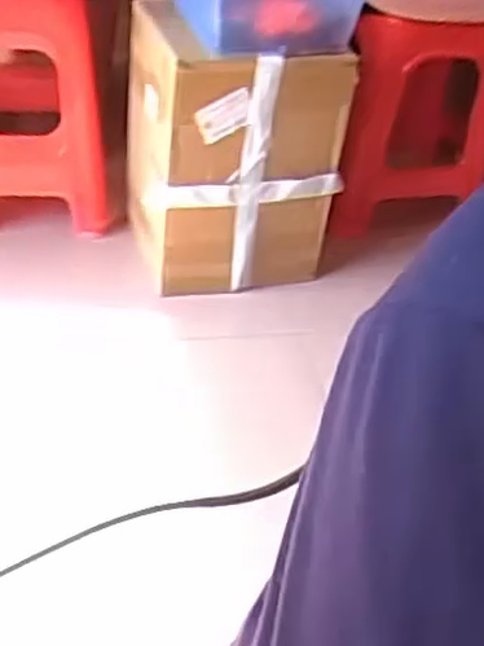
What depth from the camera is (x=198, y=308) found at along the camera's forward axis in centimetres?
175.0

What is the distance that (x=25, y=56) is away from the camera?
172.1 cm

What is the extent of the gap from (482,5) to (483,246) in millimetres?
1749

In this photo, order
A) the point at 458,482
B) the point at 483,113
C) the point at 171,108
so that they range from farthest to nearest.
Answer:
the point at 483,113
the point at 171,108
the point at 458,482

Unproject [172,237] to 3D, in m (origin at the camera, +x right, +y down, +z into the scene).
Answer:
(-0.137, -0.166, 1.677)

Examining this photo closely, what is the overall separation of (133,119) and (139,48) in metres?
0.148

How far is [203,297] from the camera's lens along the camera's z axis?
69.81 inches

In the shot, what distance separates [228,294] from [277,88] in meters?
0.440

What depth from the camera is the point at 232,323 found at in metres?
1.733

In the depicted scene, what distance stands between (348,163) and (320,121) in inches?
6.60

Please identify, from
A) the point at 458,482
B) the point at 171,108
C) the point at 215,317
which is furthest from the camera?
the point at 215,317

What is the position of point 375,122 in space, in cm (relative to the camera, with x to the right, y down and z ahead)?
(26.3, -39.7, 175.1)

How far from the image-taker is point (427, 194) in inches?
76.86

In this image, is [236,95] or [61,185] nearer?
[236,95]

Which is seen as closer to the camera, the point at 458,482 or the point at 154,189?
the point at 458,482

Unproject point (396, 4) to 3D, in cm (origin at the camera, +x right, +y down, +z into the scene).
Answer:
(28.7, -59.8, 167.8)

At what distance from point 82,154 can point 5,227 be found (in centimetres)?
25.3

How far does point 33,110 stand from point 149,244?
1.685ft

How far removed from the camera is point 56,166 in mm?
1758

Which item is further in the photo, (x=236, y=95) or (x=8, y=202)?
(x=8, y=202)

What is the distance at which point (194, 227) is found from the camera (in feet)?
5.477

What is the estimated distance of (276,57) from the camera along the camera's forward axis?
4.901 ft

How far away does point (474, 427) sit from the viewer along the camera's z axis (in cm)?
12.7
